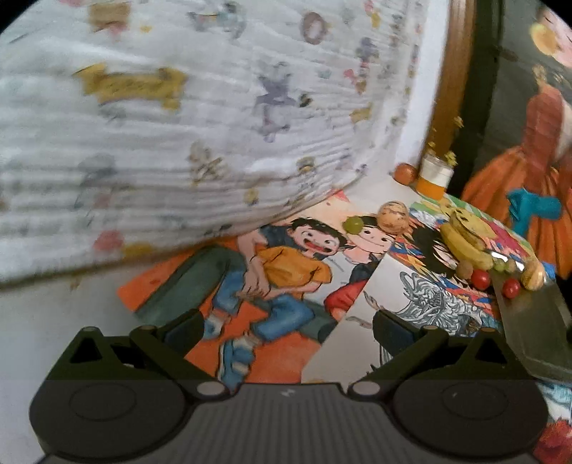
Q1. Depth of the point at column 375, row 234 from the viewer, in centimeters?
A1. Seen from the camera, the point at column 375, row 234 lies at a depth of 37.3cm.

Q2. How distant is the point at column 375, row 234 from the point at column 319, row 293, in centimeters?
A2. Straight-line distance, the point at column 319, row 293 to the point at column 375, row 234: 17.4cm.

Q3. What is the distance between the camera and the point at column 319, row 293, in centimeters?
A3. The scene depth at the point at column 319, row 293 is 24.4cm.

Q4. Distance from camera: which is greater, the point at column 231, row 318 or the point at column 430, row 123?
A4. Of the point at column 231, row 318 and the point at column 430, row 123, the more distant from the viewpoint is the point at column 430, row 123.

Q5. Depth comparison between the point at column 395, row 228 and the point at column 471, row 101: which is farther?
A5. Comparing how far the point at column 395, row 228 and the point at column 471, row 101 are from the camera, the farther is the point at column 471, row 101.

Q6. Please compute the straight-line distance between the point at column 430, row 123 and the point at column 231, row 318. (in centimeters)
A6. As the crow flies, the point at column 430, row 123 to the point at column 231, row 318 is 72.7cm.

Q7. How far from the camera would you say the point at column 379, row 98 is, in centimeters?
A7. The point at column 379, row 98 lies at roughly 35.9cm from the camera.

